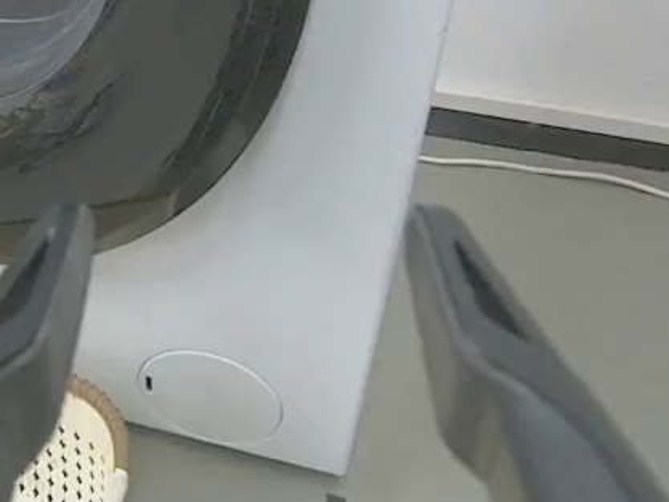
**Question:** I need the actual distance from the spot at (x=578, y=302) to the spot at (x=227, y=318), not the on-screen one. Tell me briefly.
**Answer:** Just about 45.0 cm.

**Question:** Tell me which of the spot at (x=227, y=318) and the spot at (x=645, y=324) sits nearer to the lens. Tell me briefly.
**Answer:** That's the spot at (x=227, y=318).

**Question:** Check whether the distance from the camera to the spot at (x=68, y=135) exceeds 56 cm.
**Answer:** No

**Question:** how far the spot at (x=567, y=284) from the spot at (x=501, y=85)
Tell me briefly.
**Answer:** Around 25.6 cm, point to point.

**Question:** Assess if the spot at (x=39, y=350) is at a larger distance from the camera than the spot at (x=567, y=284).
**Answer:** No

**Question:** Estimate the true distance between the spot at (x=39, y=350) and the spot at (x=68, y=135). Tell me briefly.
**Answer:** Straight line: 35.2 cm.

**Question:** How far does the camera sit from the spot at (x=578, y=302)? Tell me briefly.
**Answer:** It's 84.9 cm away.

**Question:** What's the distance to the spot at (x=501, y=85) from the camera position? Tell me briefly.
**Answer:** Depth: 96.3 cm.

